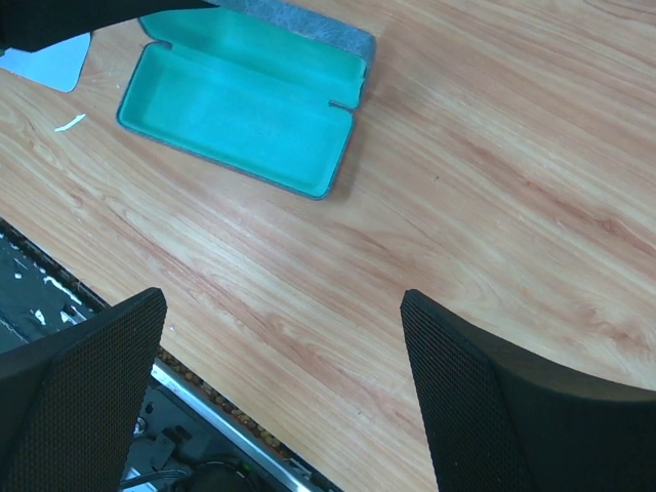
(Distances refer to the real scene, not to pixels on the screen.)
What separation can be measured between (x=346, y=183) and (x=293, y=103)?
0.234 ft

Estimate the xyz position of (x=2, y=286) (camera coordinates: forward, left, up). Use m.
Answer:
(0.386, 0.301, -0.038)

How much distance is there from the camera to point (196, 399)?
354 mm

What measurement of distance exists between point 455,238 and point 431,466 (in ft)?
0.531

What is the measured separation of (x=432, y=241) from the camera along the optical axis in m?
0.314

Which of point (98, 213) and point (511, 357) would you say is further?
point (98, 213)

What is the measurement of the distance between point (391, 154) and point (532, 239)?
111mm

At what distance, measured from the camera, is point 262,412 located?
33.9 centimetres

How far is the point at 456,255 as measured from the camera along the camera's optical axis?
311 mm

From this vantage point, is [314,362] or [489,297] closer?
[489,297]

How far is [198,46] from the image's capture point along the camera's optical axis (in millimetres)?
311

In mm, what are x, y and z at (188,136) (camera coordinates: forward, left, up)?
(326, 106, 83)

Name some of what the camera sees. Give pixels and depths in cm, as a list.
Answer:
- white scrap (71, 123): 37.0 cm

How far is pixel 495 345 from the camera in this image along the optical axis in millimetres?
100

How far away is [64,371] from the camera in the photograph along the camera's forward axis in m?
0.085

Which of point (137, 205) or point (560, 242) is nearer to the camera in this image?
point (560, 242)

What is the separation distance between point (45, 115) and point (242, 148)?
7.87 inches

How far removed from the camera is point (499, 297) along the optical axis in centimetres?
30.6
